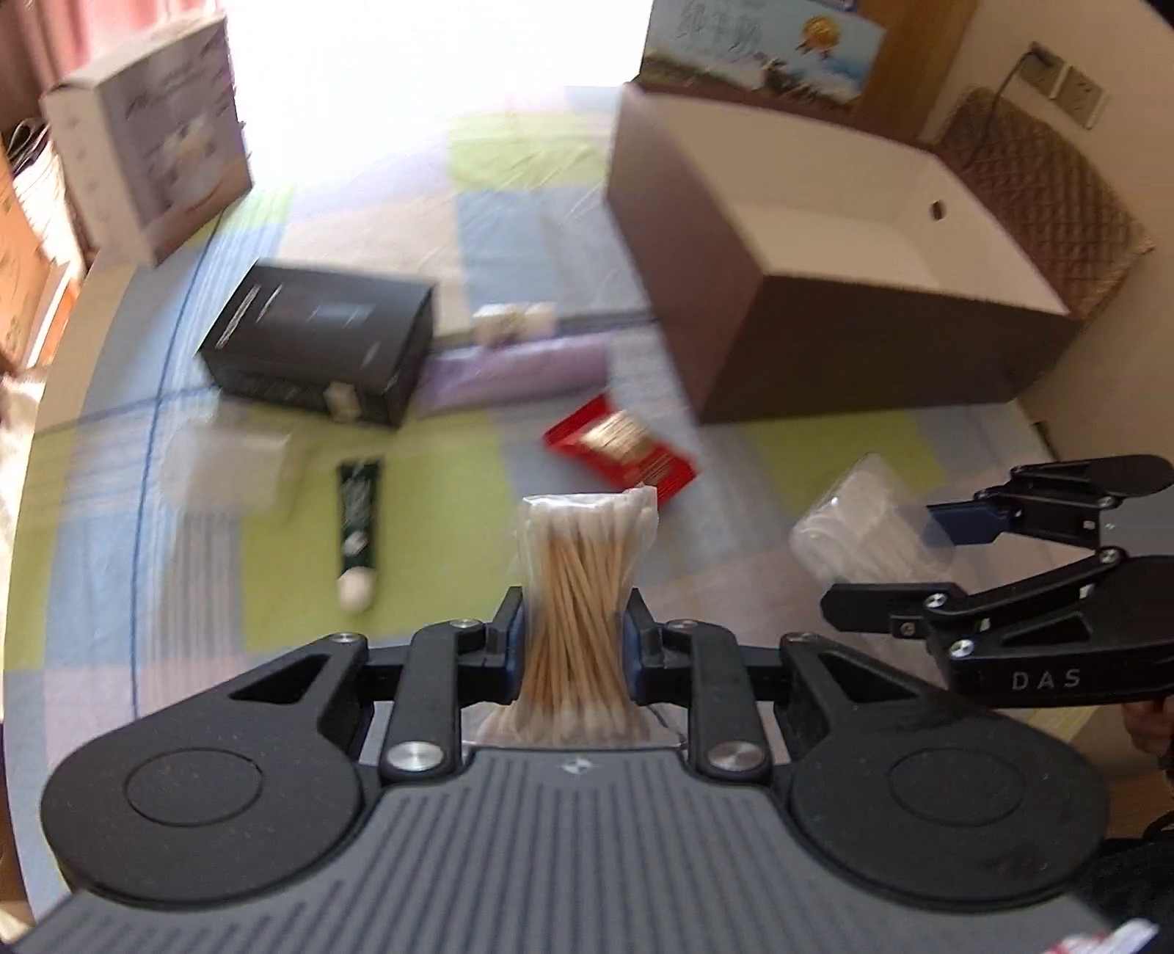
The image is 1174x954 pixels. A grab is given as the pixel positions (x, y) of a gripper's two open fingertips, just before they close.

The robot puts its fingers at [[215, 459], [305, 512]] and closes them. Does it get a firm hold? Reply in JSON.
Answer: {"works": false, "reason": "finger_hits_object"}

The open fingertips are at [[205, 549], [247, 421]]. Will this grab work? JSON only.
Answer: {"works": true}

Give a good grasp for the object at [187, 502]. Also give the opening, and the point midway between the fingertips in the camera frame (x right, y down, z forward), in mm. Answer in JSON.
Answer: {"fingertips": [[207, 561], [258, 416]], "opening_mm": 89, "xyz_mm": [-182, 8, 248]}

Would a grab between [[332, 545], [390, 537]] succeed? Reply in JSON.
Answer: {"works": true}

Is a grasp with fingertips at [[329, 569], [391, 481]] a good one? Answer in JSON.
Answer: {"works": false, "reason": "slips"}

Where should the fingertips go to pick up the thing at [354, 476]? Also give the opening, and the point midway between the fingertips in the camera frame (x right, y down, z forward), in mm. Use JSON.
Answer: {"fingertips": [[328, 542], [393, 539]], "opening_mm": 33, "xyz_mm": [-105, 35, 249]}

